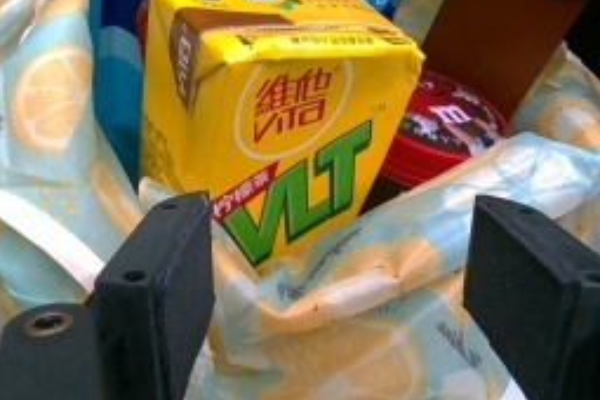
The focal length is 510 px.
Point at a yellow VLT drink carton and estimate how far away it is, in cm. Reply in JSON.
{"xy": [281, 67], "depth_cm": 11.5}
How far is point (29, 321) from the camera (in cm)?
7.3
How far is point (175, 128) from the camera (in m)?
0.132
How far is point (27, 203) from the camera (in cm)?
11.4
